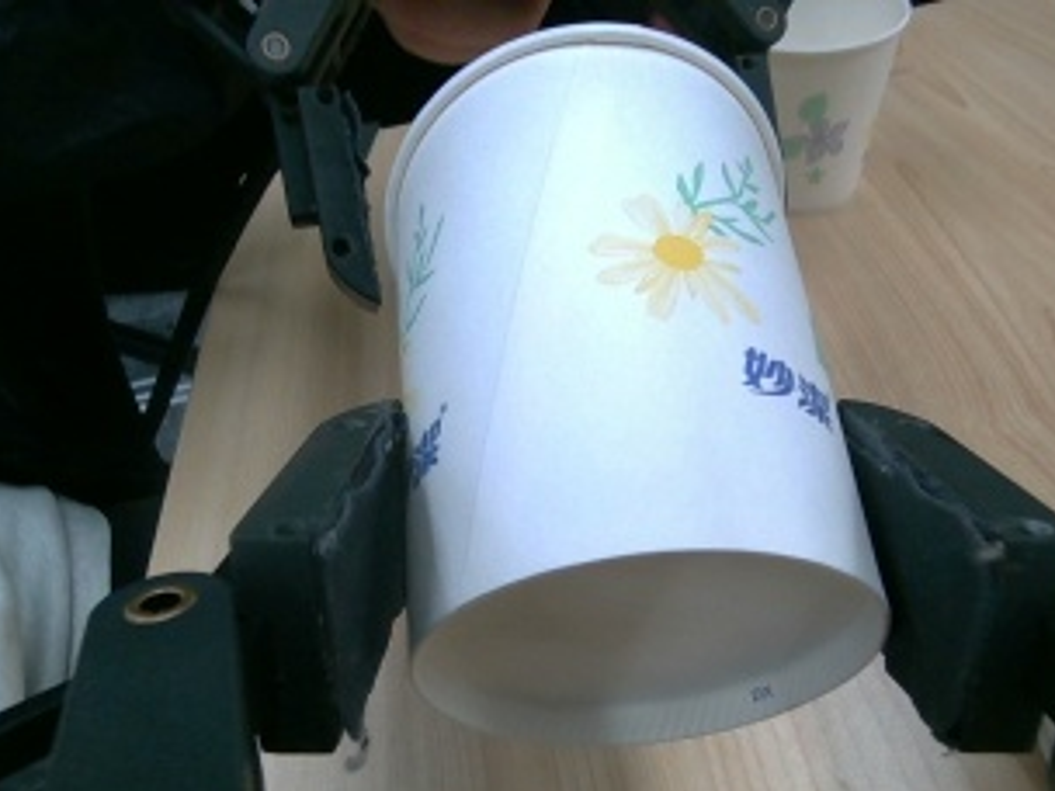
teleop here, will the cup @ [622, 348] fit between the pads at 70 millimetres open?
Yes
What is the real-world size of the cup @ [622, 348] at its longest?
91 millimetres
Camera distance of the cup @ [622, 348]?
76 millimetres
